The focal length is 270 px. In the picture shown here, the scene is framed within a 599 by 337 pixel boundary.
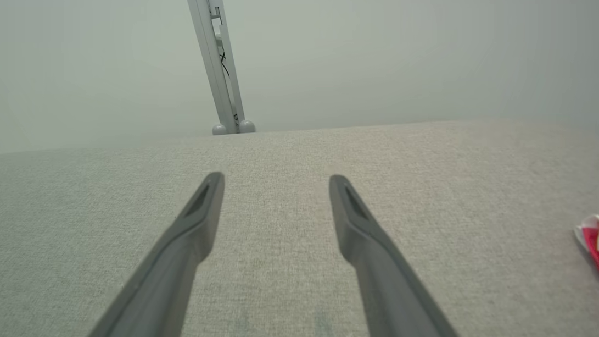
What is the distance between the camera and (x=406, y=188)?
250 mm

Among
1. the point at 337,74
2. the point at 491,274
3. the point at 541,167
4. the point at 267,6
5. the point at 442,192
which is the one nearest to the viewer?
the point at 491,274

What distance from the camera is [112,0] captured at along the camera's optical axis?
0.511m

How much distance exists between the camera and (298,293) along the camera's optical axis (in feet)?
0.568

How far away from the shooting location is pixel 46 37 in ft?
1.810

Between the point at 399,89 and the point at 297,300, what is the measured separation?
562 millimetres

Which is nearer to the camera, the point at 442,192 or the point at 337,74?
the point at 442,192

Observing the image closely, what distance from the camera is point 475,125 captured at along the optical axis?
1.174 feet

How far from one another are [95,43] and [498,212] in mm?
773

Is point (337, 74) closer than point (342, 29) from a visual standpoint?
No

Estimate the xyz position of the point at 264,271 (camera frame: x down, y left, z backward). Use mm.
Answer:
(72, 24, -187)

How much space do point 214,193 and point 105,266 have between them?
0.173 meters

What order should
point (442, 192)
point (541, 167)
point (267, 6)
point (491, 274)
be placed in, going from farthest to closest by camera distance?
point (267, 6), point (541, 167), point (442, 192), point (491, 274)

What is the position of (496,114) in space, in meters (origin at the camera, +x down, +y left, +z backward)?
(-0.123, -0.447, -0.629)

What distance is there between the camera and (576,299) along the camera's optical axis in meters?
0.164

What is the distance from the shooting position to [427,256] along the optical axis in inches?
7.56

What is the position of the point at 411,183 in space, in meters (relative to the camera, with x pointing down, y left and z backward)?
(0.014, -0.103, -0.256)

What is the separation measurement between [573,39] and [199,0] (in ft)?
2.442

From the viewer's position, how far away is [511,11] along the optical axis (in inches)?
20.20

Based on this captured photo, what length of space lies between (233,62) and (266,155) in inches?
14.96

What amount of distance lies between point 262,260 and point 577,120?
2.629ft

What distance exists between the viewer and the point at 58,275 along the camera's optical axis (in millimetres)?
190

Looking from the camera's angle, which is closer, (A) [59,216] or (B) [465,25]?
(A) [59,216]
